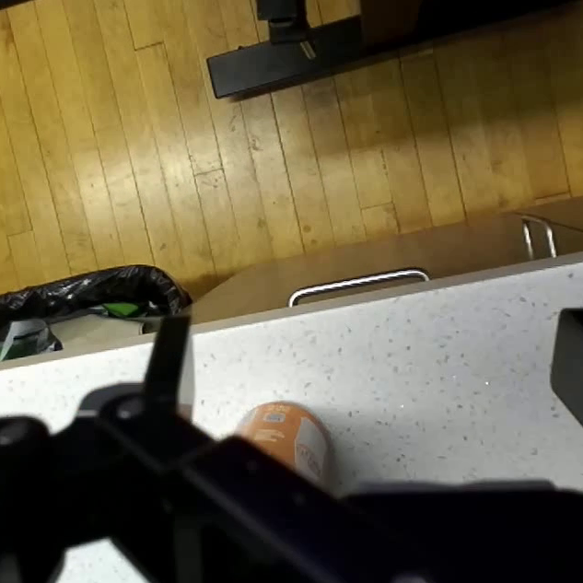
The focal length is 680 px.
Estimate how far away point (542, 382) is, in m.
0.360
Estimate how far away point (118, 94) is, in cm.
126.3
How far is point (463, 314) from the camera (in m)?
0.361
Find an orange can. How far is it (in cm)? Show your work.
Pixel: (280, 425)
Edge pixels: (251, 409), (330, 458)
Span in pixels = sqrt((330 - 251)^2 + (458 - 409)^2) = 93 px
Physical span: about 4.9 cm
Depth = focal length * physical span / span in pixels = 680 * 4.9 / 93 = 35.8 cm
